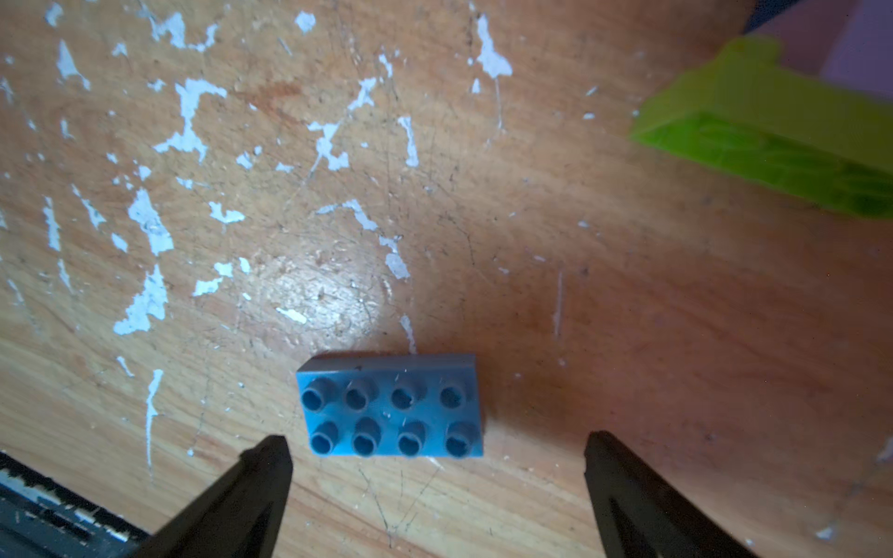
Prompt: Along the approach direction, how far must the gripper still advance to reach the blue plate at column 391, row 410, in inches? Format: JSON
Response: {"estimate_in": 0.6}

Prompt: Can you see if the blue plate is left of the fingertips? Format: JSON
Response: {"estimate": true}

